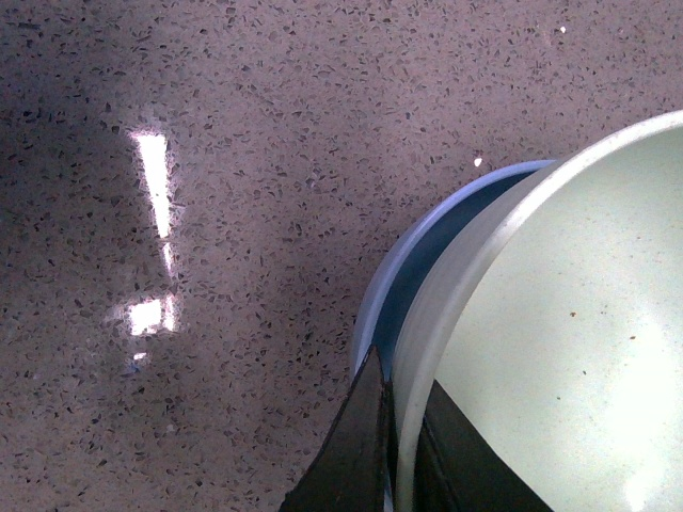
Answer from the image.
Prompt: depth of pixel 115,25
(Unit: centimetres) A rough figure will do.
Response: approx. 15 centimetres

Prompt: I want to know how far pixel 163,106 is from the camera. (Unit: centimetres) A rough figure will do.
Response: approx. 15 centimetres

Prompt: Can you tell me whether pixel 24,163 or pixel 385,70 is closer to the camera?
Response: pixel 24,163

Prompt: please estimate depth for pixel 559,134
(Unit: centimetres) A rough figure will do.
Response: approx. 19 centimetres

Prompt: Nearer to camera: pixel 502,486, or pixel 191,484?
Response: pixel 502,486

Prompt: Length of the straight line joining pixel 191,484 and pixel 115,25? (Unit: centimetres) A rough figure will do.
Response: approx. 17 centimetres

